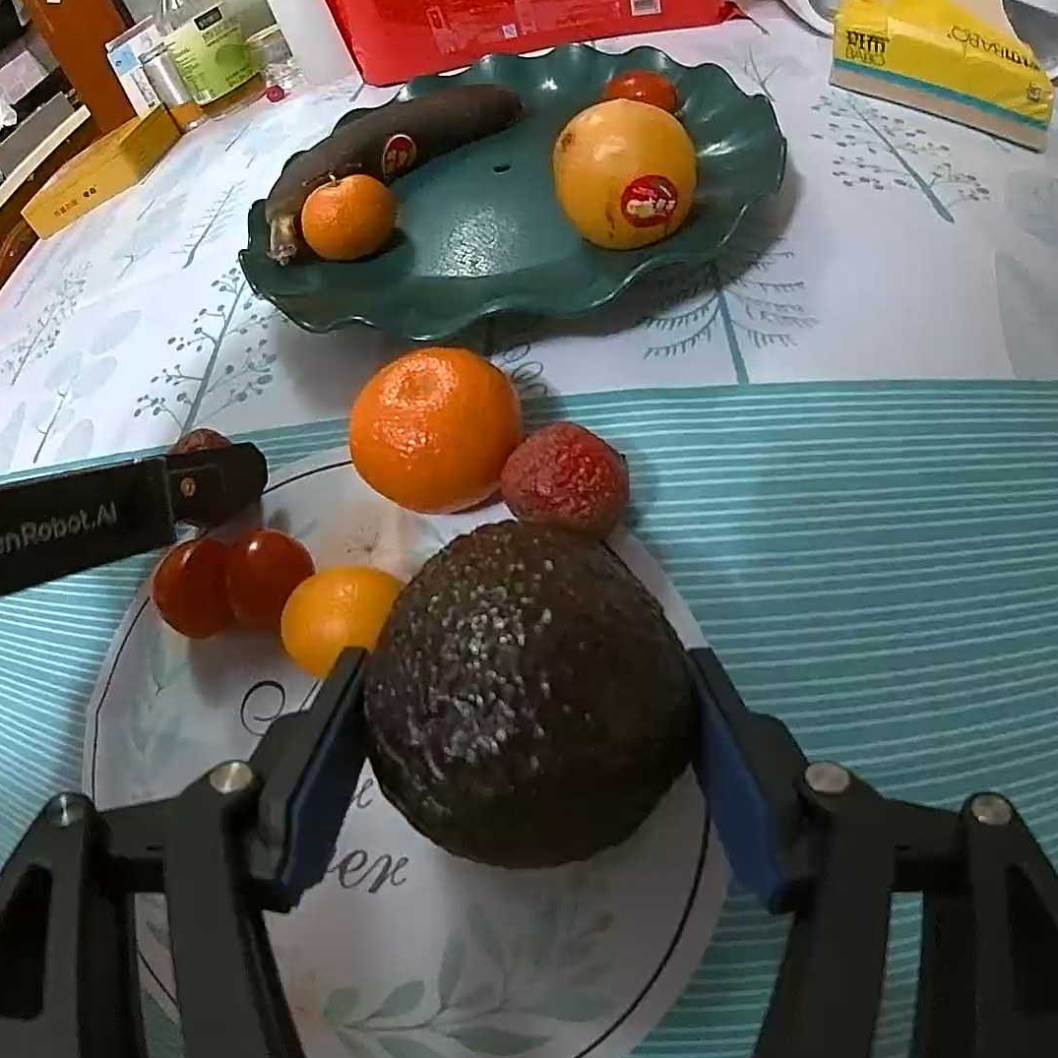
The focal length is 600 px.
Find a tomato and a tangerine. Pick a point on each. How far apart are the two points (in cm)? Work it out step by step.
Tomato: pixel (188, 581), depth: about 15.0 cm
Tangerine: pixel (434, 425), depth: about 14.2 cm
Gap in the image plane: about 8.4 cm
Depth gap = 15.0 - 14.2 = 0.8 cm
Distance = sqrt(gap in the image plane^2 + depth gap^2) = sqrt(8.4^2 + 0.8^2) = 8.4 cm
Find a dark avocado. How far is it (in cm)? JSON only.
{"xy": [532, 715], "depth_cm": 8.3}
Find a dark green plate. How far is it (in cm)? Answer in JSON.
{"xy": [483, 239], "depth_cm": 22.0}
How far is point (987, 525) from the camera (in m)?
0.130
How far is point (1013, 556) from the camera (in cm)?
12.3
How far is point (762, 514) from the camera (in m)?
0.148
